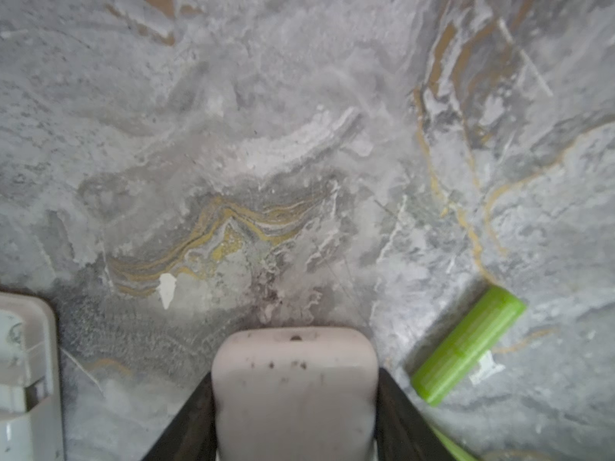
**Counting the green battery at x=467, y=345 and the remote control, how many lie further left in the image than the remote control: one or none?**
None

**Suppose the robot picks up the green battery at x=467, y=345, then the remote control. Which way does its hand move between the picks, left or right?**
Left

